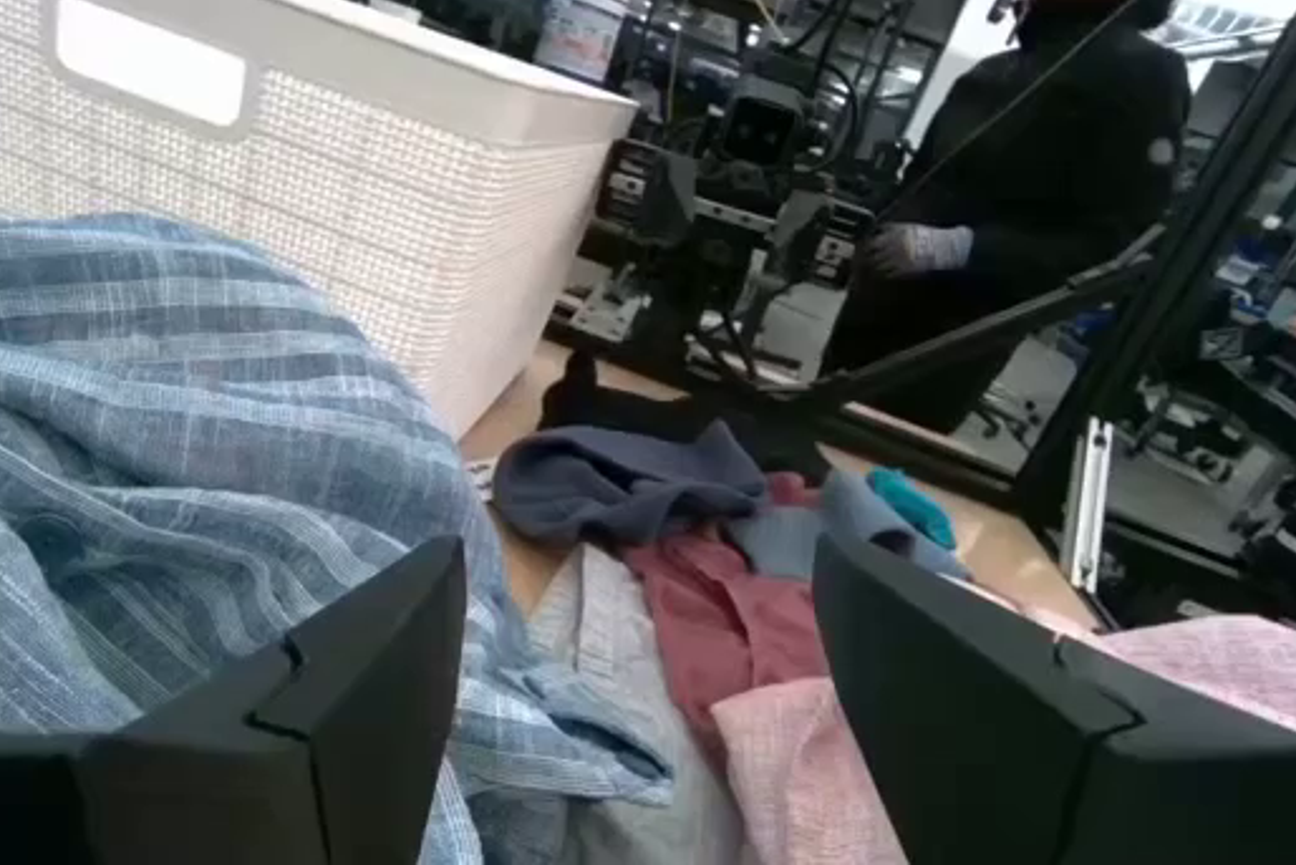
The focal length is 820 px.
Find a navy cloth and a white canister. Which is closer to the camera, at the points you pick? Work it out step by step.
Navy cloth: at (593, 485), depth ≈ 45.2 cm
White canister: at (588, 3), depth ≈ 114.1 cm
Compare the depths: 45.2 < 114.1
Closer: navy cloth
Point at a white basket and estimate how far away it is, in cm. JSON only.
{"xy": [281, 119], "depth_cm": 30.9}
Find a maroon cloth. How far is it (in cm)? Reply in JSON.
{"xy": [734, 616], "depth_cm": 39.9}
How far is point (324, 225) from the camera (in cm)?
32.2
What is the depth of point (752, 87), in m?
0.557
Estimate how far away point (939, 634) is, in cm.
7.6
